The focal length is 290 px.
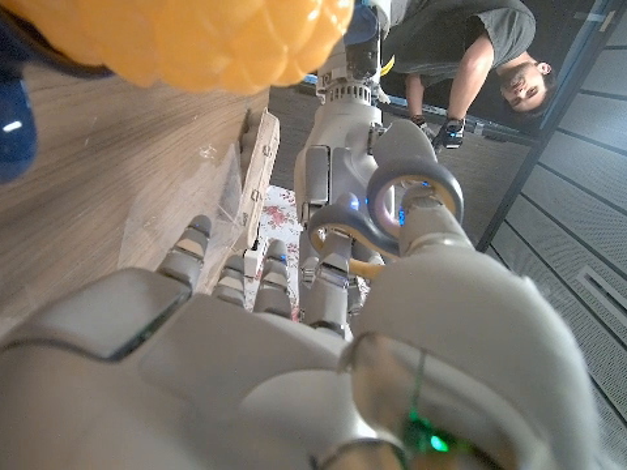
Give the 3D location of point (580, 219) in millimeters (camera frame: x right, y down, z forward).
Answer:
(1429, -72, 1598)

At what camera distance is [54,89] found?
189 millimetres

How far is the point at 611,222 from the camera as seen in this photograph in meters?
1.432

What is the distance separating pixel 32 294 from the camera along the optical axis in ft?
0.651

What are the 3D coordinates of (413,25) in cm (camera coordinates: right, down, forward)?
(48.7, -94.6, 146.7)

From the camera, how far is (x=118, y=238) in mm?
282

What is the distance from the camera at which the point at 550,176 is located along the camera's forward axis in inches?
74.27

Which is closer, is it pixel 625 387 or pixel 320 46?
pixel 320 46

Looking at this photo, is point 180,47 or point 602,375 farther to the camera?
point 602,375

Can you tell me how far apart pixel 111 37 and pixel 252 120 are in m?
0.653

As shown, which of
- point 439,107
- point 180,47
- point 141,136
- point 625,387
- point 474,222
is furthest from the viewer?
point 474,222

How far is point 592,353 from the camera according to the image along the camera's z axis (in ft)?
4.490

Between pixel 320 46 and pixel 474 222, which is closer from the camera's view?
pixel 320 46

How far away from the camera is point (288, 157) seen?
2108 millimetres

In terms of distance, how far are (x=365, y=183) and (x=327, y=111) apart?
0.075m

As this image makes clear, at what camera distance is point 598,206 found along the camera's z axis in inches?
59.88

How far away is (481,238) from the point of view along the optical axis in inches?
92.10

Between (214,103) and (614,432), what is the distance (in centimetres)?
183.3

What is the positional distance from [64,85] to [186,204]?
9.21 inches

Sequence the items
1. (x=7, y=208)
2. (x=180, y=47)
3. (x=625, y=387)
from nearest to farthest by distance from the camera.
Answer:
(x=180, y=47) < (x=7, y=208) < (x=625, y=387)

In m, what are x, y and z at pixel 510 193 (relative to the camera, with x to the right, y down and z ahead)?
(1.422, -0.272, 2.154)

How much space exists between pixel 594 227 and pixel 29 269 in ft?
6.848
